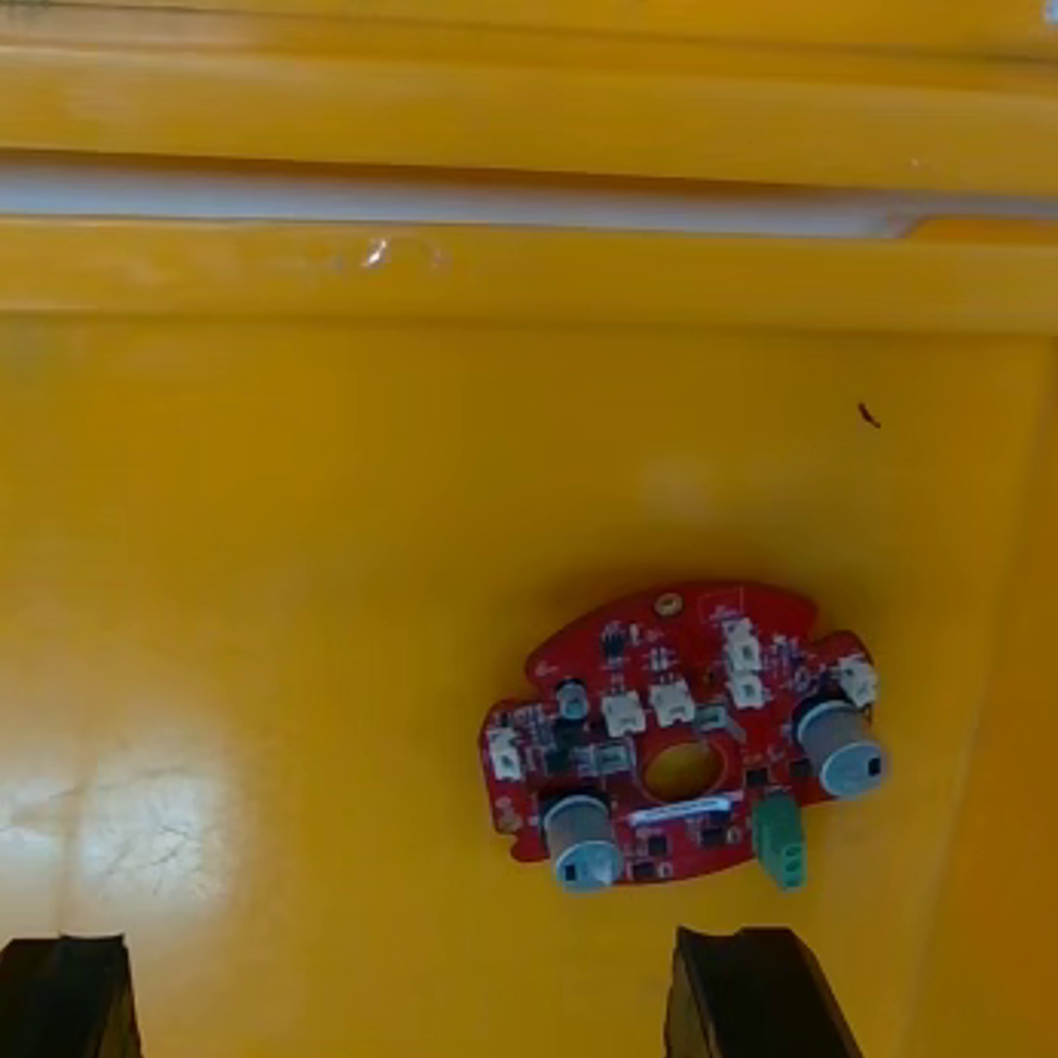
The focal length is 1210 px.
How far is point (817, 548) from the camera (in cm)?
27.2
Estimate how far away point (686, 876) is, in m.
0.296
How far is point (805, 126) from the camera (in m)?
0.180
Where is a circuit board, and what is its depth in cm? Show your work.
Location: (677, 717)
Opposite edges: (483, 771), (876, 692)
Span in pixels = sqrt((876 - 483)^2 + (771 - 692)^2) = 401 px
Physical span ≈ 9.0 cm
Depth = focal length * physical span / span in pixels = 1210 * 9.0 / 401 = 27.2 cm
